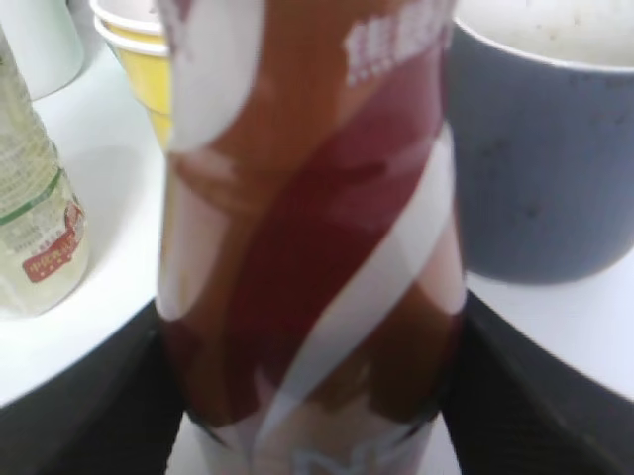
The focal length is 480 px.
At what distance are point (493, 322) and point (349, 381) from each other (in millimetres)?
36

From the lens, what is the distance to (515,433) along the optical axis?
7.5 centimetres

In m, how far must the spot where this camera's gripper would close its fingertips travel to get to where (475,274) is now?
0.08

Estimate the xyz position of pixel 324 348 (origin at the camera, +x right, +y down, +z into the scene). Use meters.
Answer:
(0.001, 0.020, 0.074)

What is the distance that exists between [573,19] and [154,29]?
0.15 metres

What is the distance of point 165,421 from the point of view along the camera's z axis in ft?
0.33

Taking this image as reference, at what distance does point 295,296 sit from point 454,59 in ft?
0.35

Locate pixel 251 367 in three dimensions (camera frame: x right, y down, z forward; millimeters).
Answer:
(-11, 23, 77)

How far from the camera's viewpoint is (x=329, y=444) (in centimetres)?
8.3

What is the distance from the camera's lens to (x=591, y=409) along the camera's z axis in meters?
0.07

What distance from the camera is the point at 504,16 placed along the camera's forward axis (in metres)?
0.18

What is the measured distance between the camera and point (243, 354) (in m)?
0.08

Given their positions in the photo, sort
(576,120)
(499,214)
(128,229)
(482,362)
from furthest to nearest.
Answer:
1. (128,229)
2. (499,214)
3. (576,120)
4. (482,362)

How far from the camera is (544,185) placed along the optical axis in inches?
5.66

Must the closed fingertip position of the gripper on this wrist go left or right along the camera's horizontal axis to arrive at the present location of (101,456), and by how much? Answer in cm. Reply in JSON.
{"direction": "left", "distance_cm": 3.0}

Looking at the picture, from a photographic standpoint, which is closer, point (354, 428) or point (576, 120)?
point (354, 428)

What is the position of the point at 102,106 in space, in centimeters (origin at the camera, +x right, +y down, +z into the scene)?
(-12.2, -6.4, 27.6)

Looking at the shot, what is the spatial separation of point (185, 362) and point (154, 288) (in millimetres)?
101

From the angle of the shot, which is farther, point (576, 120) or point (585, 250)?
point (585, 250)

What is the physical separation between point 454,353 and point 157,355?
57mm

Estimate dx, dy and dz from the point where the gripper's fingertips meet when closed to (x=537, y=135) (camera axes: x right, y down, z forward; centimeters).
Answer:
(6.2, -4.9, 1.4)

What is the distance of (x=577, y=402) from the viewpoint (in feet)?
0.23

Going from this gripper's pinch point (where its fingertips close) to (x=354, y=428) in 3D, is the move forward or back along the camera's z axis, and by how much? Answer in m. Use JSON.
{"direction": "back", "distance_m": 0.039}

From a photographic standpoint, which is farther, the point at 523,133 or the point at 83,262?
the point at 83,262

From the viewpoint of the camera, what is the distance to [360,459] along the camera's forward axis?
0.282 ft

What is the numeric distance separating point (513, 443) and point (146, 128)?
0.23m

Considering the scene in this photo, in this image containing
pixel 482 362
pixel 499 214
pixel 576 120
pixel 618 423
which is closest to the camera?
pixel 618 423
